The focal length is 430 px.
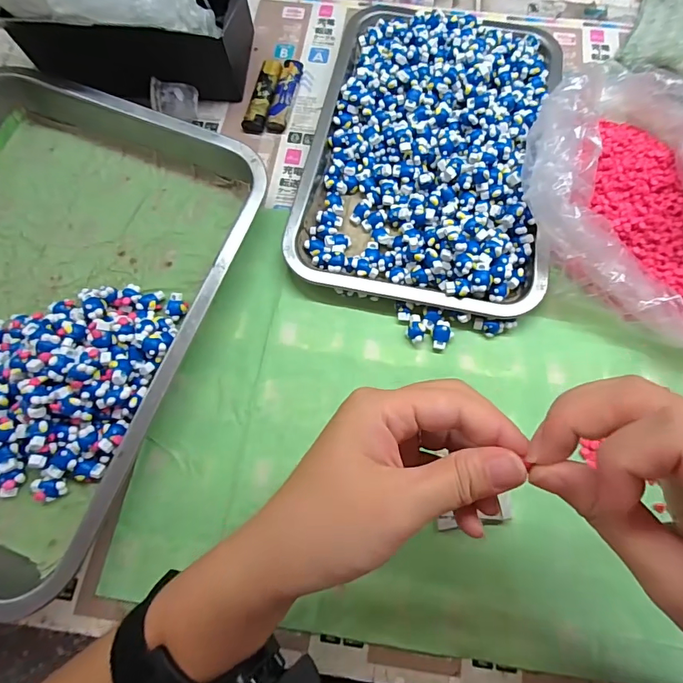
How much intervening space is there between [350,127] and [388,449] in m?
0.305

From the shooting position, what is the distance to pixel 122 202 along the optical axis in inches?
14.98

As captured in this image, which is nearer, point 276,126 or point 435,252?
point 435,252

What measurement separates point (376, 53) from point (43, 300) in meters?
0.365

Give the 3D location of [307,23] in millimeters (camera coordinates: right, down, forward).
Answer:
(-35, -340, 435)

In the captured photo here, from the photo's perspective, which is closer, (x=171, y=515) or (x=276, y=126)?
(x=171, y=515)

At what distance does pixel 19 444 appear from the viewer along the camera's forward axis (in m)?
0.317

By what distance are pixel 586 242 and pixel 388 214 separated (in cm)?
15.3

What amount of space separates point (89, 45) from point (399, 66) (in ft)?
0.898

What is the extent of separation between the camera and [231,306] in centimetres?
35.6

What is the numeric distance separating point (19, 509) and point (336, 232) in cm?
30.3

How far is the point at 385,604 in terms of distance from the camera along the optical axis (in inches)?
11.44

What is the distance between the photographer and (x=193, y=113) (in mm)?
393

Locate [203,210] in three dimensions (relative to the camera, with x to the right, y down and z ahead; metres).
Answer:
(-0.120, -0.117, 0.379)

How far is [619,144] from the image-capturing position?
34.2 centimetres

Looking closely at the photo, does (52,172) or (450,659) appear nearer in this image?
(450,659)

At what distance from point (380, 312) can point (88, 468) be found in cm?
23.7

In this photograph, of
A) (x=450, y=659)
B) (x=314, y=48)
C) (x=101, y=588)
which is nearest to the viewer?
(x=450, y=659)

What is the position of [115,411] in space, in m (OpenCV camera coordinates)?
(-0.158, 0.047, 0.320)

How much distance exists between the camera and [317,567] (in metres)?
0.176

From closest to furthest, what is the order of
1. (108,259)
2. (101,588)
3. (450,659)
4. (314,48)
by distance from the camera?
(450,659) → (101,588) → (108,259) → (314,48)

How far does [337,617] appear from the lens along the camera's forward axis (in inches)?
11.56

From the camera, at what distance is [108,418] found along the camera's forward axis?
0.320 m
